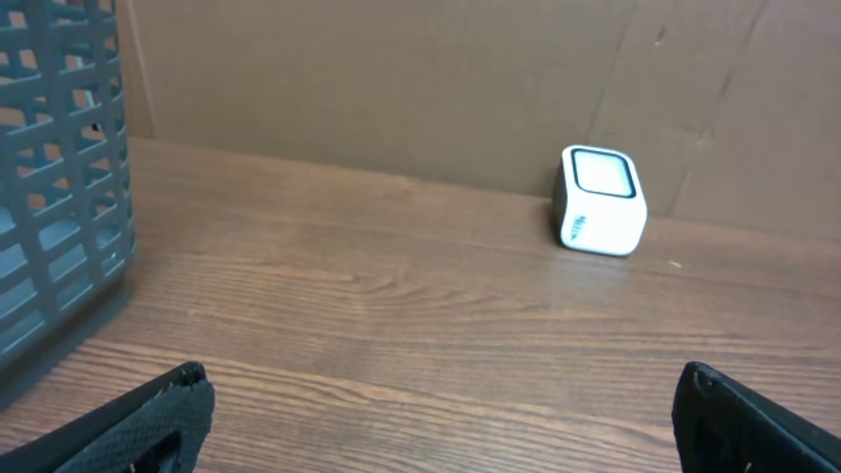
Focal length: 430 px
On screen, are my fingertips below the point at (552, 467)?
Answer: no
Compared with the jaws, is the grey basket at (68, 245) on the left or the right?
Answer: left
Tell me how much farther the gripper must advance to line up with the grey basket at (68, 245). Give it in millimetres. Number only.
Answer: 159
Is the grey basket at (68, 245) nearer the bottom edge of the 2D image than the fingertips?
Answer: no
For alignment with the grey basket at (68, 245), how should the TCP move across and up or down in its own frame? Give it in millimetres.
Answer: 216 to the left, 45 down
